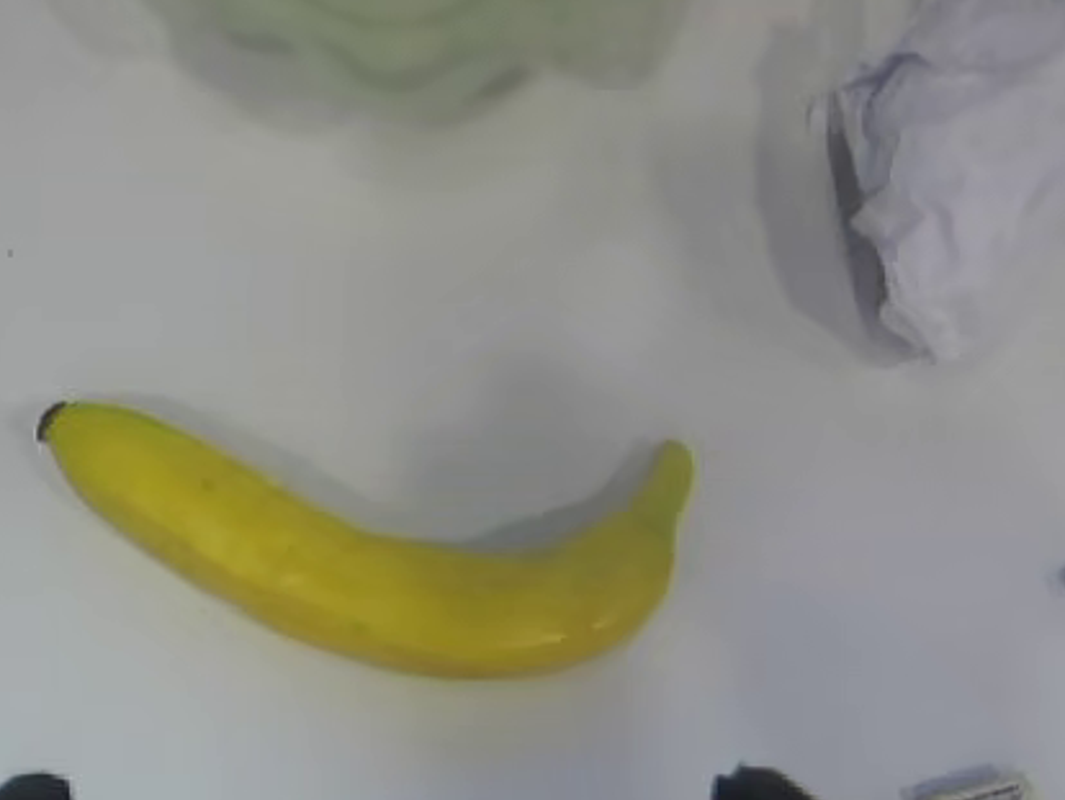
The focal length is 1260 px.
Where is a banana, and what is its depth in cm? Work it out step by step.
Pixel: (425, 608)
Endpoints: (122, 530), (672, 567)
Apparent size = √((672 − 122)² + (567 − 530)²) = 551 px
Physical size ≈ 16.1 cm
Distance from the camera = focal length × physical size ÷ apparent size = 1260 × 16.1 ÷ 551 = 36.8 cm
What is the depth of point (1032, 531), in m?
0.419
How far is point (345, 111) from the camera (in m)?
0.426
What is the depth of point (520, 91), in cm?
43.6
